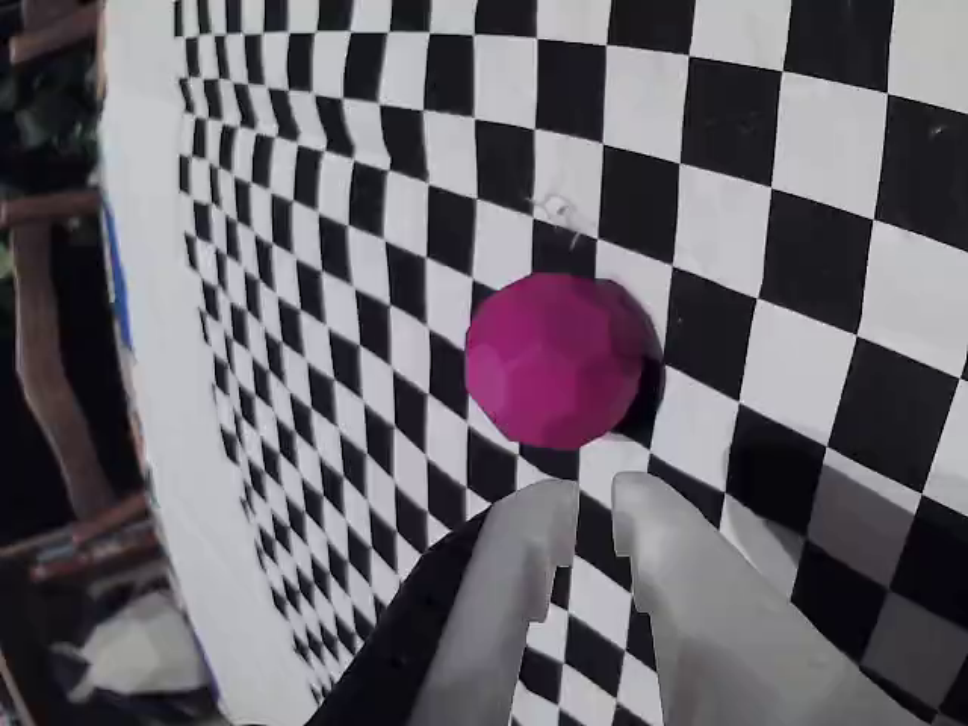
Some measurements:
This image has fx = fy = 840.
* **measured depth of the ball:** 14.5 cm
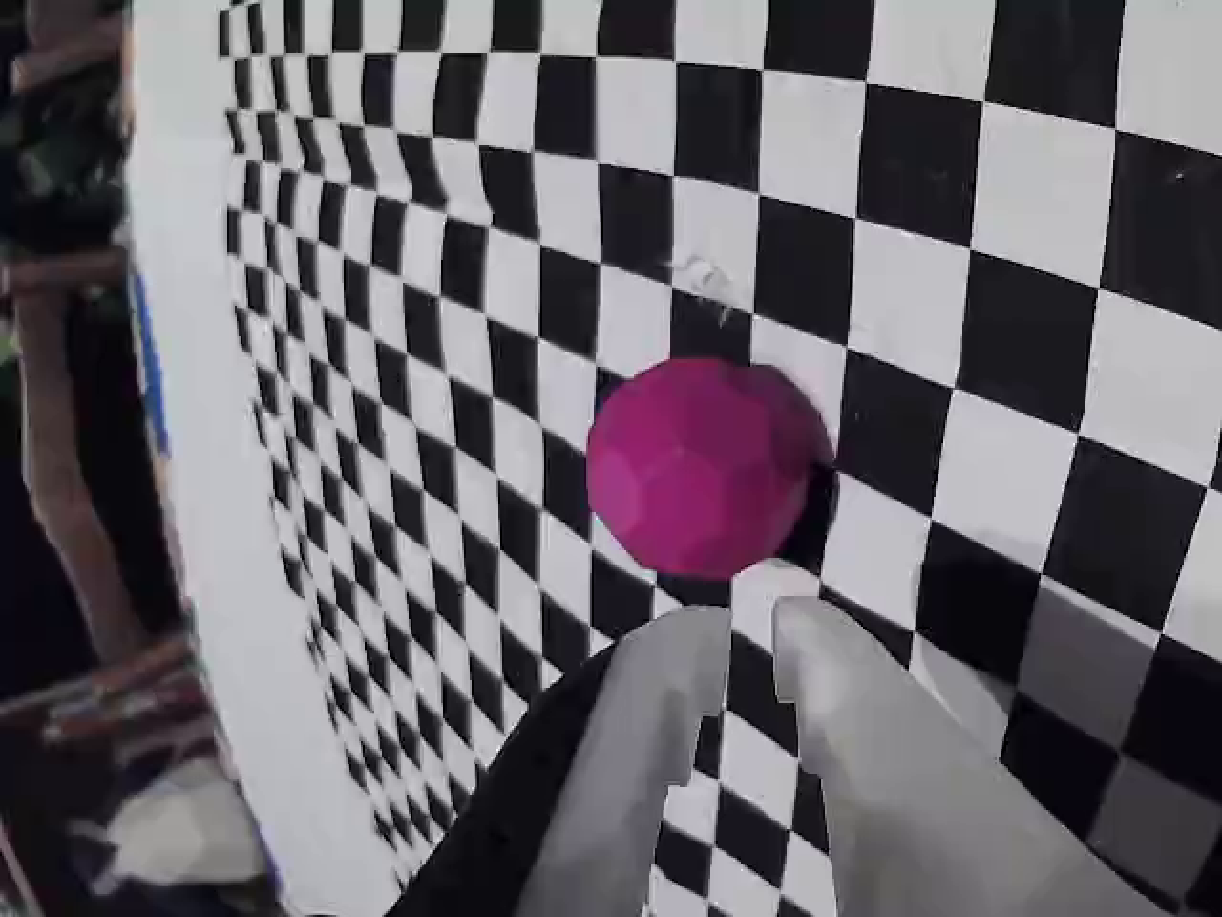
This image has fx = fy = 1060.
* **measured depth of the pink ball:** 14.5 cm
